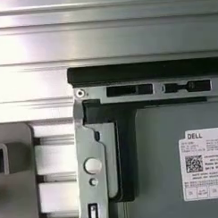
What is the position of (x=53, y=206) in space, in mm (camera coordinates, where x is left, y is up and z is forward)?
(57, -102, 376)

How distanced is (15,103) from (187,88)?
23.4 centimetres

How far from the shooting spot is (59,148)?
0.378 meters

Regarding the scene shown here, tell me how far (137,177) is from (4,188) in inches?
8.36

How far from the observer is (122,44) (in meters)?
0.375

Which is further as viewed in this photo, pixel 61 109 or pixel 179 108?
pixel 61 109

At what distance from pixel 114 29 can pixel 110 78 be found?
0.183m

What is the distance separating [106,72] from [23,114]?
0.658ft

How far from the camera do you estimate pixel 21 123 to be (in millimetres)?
381

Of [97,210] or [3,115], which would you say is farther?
[3,115]

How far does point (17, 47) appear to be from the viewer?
0.390 metres

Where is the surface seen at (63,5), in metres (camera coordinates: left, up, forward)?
(0.046, 0.108, 0.386)

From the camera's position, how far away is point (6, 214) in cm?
37.8

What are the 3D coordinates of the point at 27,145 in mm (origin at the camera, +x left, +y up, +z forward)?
(83, -38, 378)

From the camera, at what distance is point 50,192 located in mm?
377

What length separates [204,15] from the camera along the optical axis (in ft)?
1.201

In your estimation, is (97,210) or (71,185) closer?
(97,210)

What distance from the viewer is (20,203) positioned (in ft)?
1.236

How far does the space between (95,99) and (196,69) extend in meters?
0.061

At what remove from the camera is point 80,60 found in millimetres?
381
